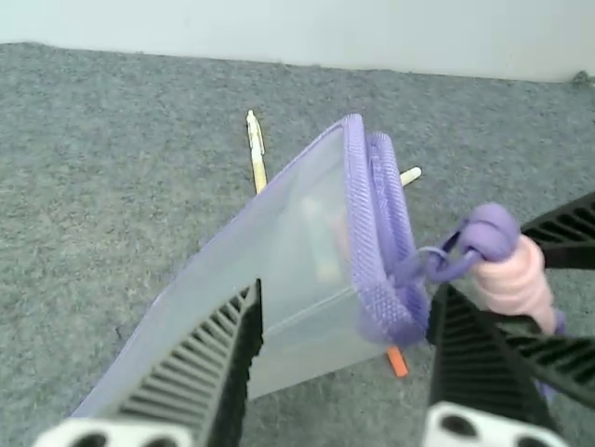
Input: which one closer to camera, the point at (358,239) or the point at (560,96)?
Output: The point at (358,239)
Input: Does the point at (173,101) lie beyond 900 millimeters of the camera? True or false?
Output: False
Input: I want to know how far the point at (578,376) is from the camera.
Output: About 87 millimeters
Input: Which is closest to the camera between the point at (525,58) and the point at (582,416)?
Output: The point at (582,416)
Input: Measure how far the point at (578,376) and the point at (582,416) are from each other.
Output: About 334 millimeters
